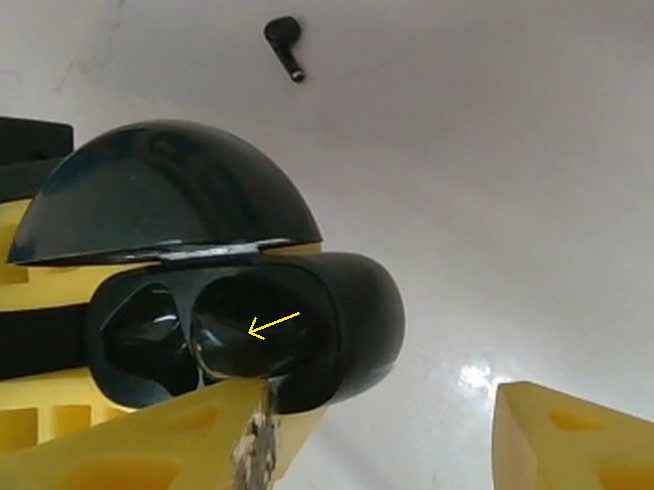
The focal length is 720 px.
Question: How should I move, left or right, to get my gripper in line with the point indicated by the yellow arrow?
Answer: left

